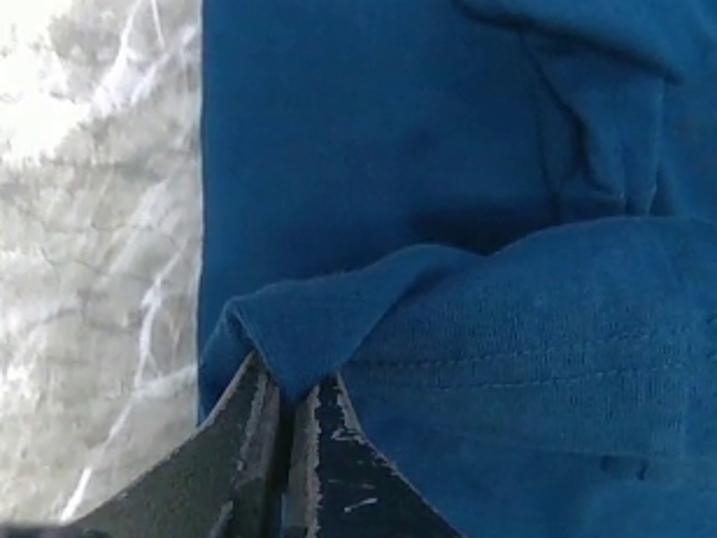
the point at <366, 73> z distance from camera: 0.203m
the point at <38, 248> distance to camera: 0.201m
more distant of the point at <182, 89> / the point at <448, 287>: the point at <182, 89>
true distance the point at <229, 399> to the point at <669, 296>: 0.080m
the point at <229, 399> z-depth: 0.121m
